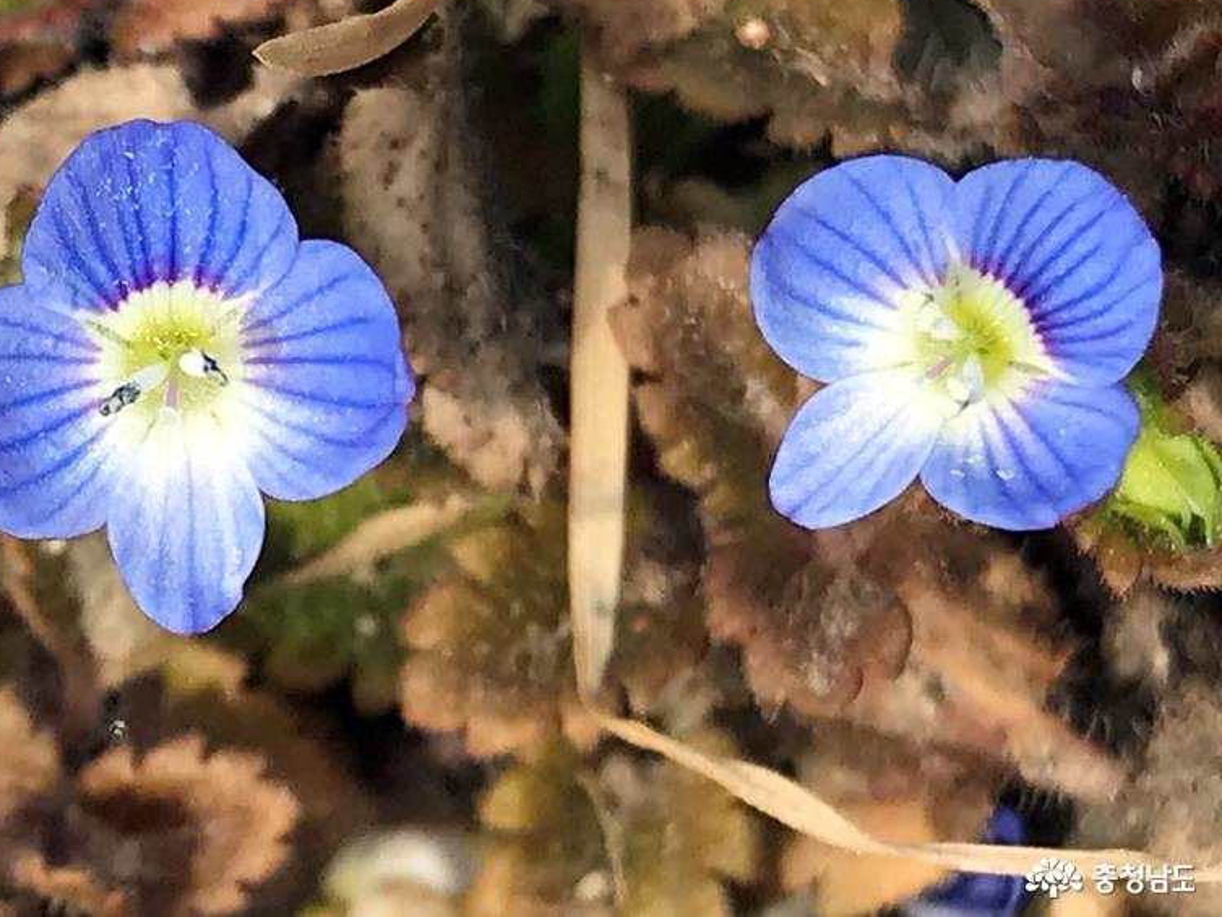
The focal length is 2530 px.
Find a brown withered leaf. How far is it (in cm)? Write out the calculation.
Location: (726, 469)
Opposite edges: (648, 229), (839, 706)
Apparent span = √((839 − 648)² + (706 − 229)²) = 514 px
Physical span ≈ 1.1 cm
Distance = focal length × physical span / apparent span = 2530 × 1.1 / 514 = 5.4 cm
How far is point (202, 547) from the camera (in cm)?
5.0
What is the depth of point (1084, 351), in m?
0.049
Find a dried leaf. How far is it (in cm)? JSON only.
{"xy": [601, 377], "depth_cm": 5.6}
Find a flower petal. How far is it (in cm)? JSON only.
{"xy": [156, 218], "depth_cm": 4.9}
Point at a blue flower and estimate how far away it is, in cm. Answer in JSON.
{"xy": [166, 369], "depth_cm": 5.1}
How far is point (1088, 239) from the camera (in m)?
0.048
